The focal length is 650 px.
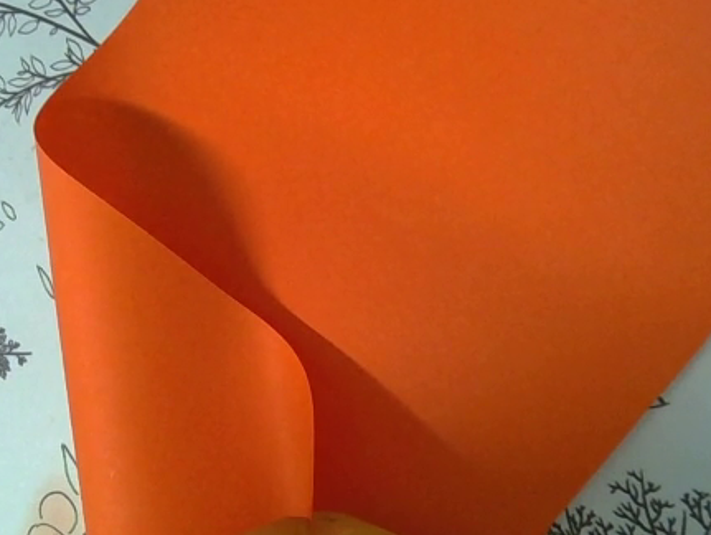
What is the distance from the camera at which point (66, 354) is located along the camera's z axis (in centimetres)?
10.3

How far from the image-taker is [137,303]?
0.10 m

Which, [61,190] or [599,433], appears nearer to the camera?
[599,433]

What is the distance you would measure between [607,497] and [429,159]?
0.165 ft

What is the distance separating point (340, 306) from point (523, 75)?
0.04 m

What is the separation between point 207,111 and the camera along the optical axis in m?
0.10

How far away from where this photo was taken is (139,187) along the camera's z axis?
10.4 centimetres

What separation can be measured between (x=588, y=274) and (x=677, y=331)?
0.041ft

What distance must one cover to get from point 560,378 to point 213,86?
6.6 centimetres

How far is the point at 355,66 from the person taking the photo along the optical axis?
0.10 metres

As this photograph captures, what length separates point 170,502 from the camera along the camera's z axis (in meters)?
0.10

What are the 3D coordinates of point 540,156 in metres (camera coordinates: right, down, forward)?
(0.024, -0.014, 0.088)

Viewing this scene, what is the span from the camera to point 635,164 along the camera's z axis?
0.09m

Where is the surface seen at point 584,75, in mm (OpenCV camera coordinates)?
(29, -24, 87)

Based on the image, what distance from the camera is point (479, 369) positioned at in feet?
0.29

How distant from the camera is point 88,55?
111mm

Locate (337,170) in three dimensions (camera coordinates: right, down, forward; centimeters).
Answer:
(-0.3, -1.4, 9.5)
